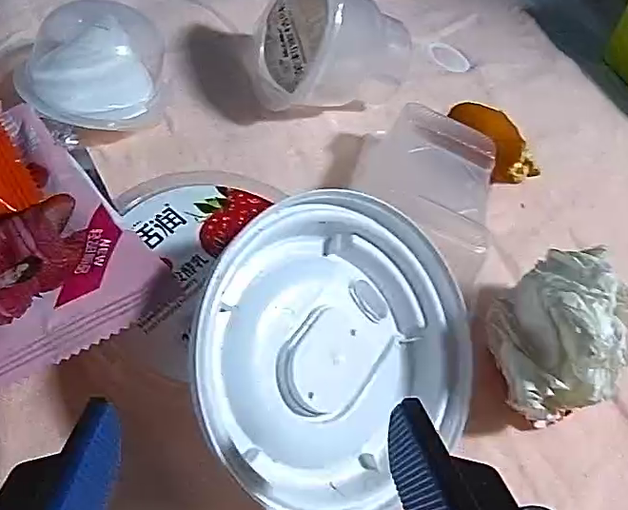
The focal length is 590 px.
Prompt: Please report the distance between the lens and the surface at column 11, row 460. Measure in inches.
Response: about 5.9 inches

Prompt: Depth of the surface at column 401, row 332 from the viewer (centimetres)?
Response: about 18.0 centimetres

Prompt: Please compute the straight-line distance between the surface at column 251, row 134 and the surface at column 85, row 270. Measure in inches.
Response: about 4.5 inches

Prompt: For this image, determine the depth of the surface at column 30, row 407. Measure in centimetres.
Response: about 16.0 centimetres

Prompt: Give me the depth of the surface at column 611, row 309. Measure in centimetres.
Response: about 16.7 centimetres

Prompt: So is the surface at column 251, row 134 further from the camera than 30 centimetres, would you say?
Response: no

